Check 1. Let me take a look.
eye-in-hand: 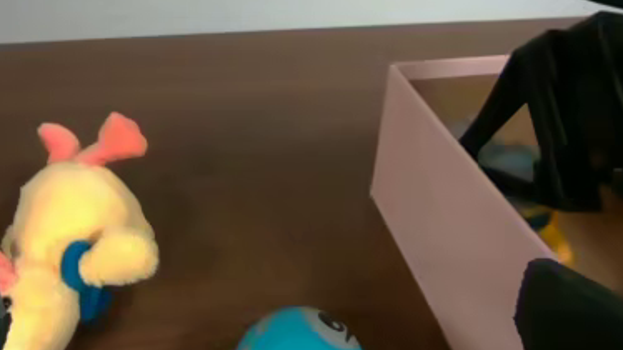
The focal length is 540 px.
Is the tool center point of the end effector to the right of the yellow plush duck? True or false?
true
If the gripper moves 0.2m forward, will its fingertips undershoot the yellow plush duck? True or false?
false
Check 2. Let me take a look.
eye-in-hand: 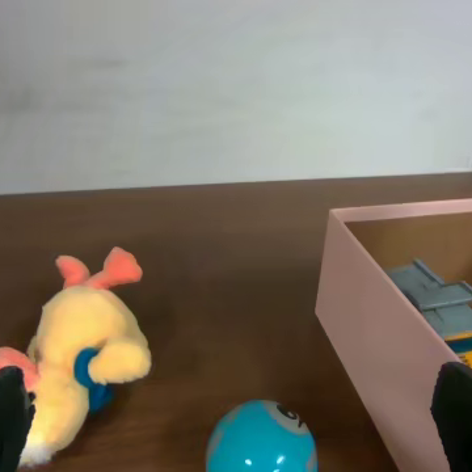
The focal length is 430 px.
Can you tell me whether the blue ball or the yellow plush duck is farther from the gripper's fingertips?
yellow plush duck
